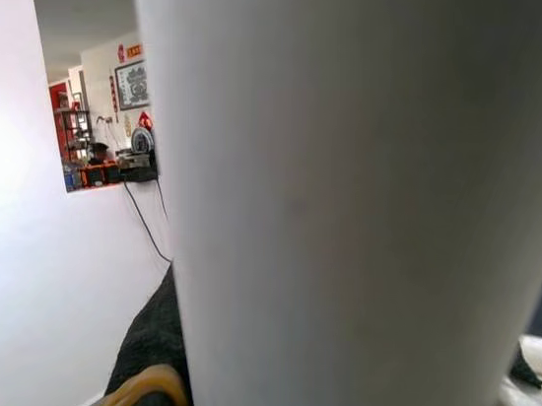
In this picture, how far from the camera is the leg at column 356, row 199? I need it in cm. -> 5 cm.
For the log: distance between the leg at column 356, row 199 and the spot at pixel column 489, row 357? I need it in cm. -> 4 cm.
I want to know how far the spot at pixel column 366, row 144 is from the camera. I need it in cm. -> 5 cm.
